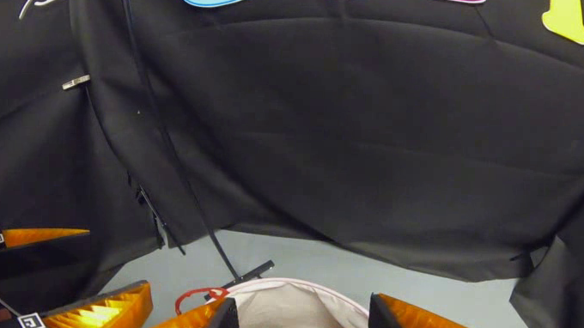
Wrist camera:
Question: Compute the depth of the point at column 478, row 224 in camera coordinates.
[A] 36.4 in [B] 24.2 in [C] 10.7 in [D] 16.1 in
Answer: B

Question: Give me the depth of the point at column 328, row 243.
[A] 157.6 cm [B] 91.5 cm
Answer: B

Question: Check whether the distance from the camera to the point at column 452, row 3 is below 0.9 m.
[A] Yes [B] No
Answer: A

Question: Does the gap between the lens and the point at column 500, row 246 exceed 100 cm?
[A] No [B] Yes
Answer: A

